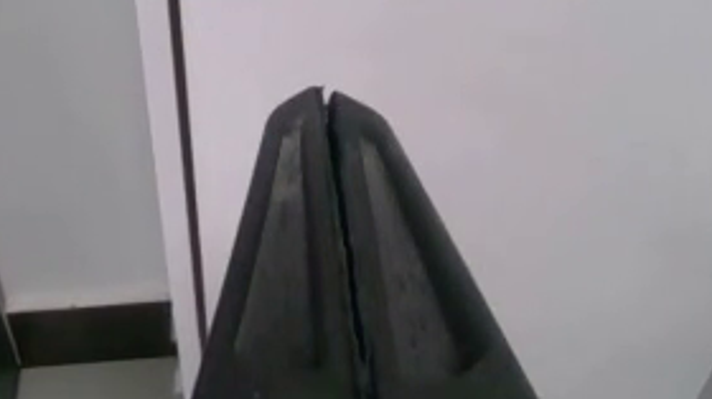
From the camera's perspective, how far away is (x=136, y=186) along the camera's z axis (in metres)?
0.470

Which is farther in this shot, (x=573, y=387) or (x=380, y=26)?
(x=573, y=387)

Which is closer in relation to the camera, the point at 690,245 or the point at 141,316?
the point at 690,245

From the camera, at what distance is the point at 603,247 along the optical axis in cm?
25.6

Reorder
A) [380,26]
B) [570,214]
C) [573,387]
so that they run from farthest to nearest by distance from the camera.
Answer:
[573,387] → [570,214] → [380,26]

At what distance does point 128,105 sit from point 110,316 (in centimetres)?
16.8

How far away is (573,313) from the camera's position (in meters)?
0.278

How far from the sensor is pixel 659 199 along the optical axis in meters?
0.247

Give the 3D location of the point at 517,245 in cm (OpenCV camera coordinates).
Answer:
(4.6, 1.3, 24.8)

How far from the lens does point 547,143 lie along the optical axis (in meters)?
0.222

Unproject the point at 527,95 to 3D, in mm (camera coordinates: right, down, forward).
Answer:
(41, -26, 208)

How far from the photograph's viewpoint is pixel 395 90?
0.651ft

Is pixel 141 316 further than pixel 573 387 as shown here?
Yes

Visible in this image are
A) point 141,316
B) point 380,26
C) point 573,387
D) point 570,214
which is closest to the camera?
point 380,26

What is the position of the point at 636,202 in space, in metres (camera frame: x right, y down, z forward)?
(0.078, 0.000, 0.246)

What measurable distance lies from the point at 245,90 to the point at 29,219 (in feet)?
1.083

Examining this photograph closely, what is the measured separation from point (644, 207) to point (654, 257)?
2.6 centimetres

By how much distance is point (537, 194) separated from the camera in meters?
0.234

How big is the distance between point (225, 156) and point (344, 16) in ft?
0.149

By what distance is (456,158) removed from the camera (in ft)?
0.717

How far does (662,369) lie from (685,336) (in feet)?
0.060

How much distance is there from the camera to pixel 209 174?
202 mm

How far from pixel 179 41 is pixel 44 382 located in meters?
0.435
